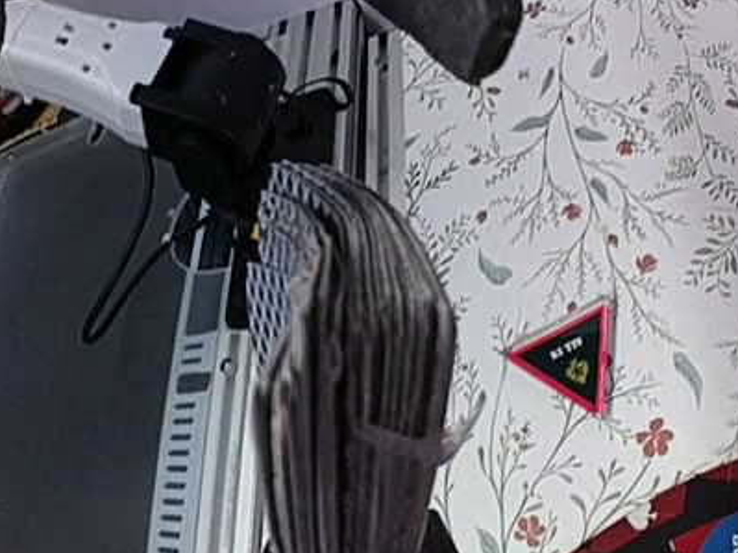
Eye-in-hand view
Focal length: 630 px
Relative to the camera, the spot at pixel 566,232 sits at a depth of 36cm.
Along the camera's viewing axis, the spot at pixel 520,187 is 39cm out.
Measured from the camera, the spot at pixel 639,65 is 39cm away.
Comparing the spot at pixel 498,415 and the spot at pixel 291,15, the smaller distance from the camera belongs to the spot at pixel 498,415.
